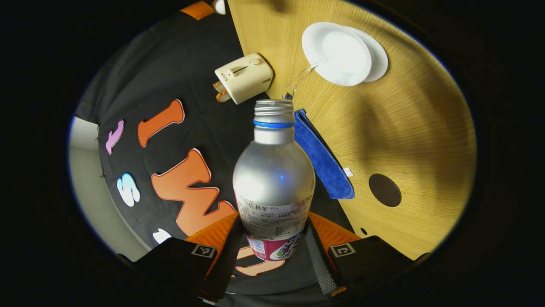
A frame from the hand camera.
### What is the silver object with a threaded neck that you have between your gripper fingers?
It is a metal bottle with its cap off.

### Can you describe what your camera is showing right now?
A silver bottle is held in my gripper above a wooden surface with a toaster, white dishware, a blue cloth and a dark disc, next to black fabric with large colourful letters.

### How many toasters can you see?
Just one.

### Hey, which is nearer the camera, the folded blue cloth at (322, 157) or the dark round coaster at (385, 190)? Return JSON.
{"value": "dark round coaster"}

